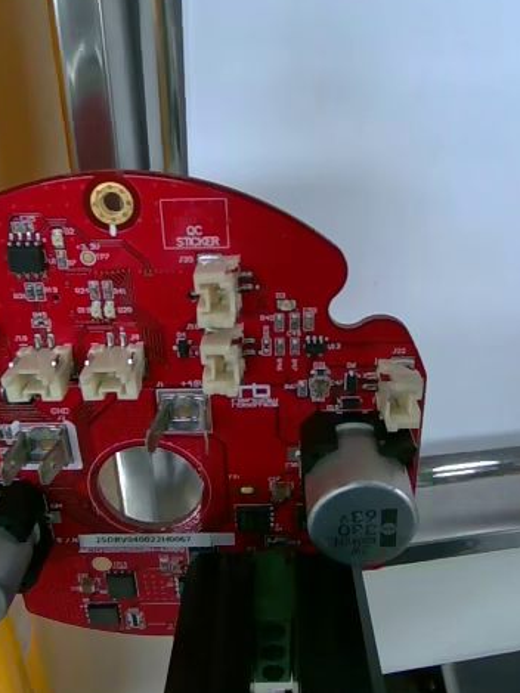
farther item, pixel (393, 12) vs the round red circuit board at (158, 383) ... Pixel (393, 12)
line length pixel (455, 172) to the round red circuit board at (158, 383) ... 0.13 meters
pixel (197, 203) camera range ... 0.09 meters
